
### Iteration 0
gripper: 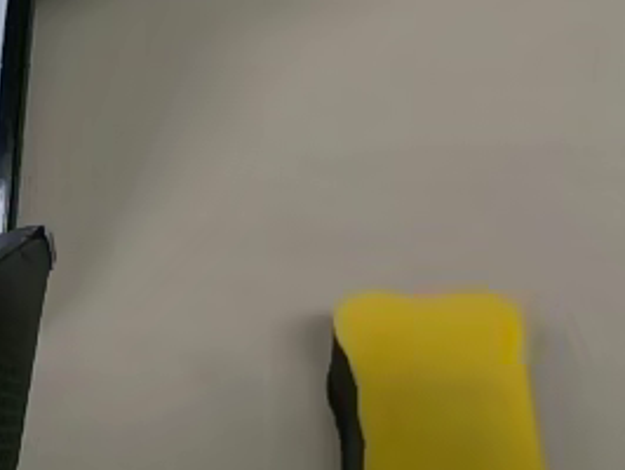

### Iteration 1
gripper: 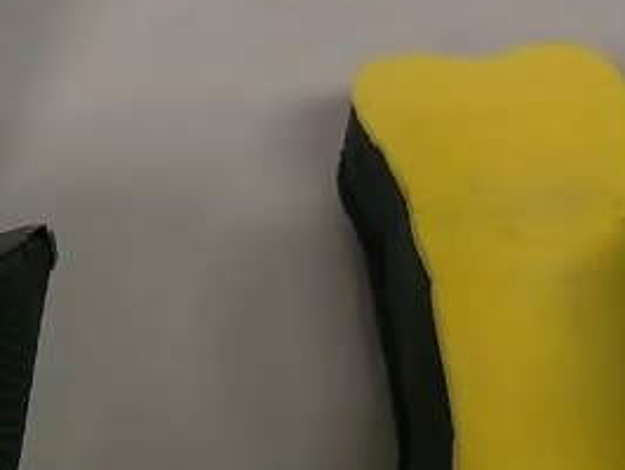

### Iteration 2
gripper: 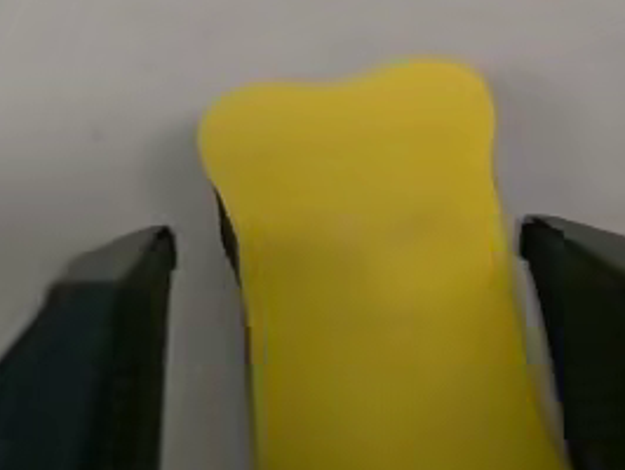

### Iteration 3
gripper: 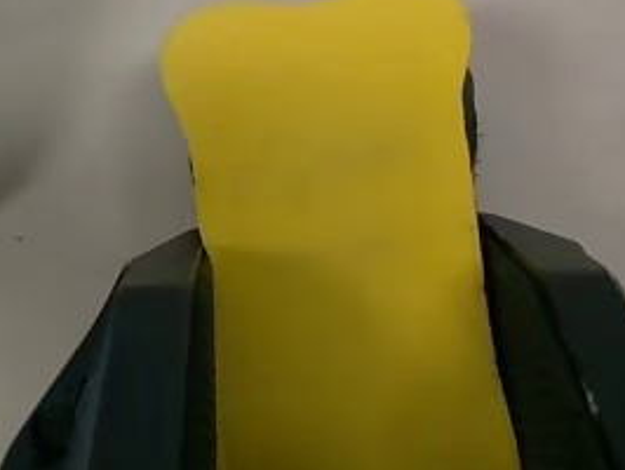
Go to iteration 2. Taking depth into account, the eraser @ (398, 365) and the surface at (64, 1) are 8.1 centimeters apart.
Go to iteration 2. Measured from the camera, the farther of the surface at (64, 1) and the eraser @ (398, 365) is the surface at (64, 1).
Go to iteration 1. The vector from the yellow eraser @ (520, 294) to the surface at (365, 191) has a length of 2.6 centimeters.
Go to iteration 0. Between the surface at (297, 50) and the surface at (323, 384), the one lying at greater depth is the surface at (297, 50).
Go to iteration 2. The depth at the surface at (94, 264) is 8.8 centimeters.
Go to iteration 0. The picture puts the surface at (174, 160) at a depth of 23.3 centimeters.
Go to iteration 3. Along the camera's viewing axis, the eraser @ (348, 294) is 8.9 centimeters out.
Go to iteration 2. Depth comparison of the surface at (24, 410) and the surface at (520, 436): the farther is the surface at (520, 436).
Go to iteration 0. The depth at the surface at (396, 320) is 18.8 centimeters.
